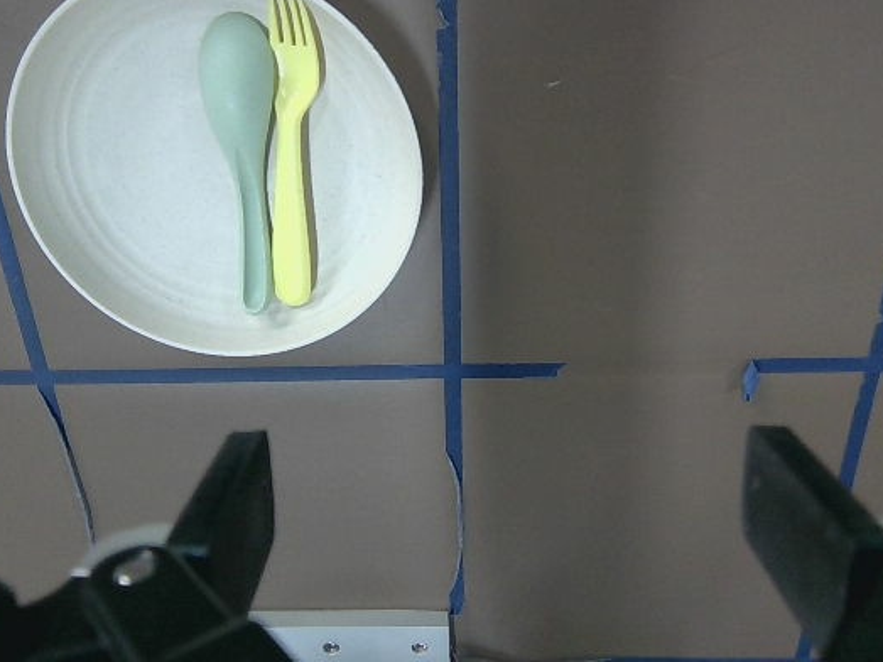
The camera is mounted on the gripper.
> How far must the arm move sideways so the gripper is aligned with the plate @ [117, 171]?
left by 18.5 centimetres
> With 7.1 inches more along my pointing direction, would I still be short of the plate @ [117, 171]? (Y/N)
Y
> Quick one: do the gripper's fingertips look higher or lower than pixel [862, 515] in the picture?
higher
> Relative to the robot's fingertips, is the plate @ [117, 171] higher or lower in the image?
higher
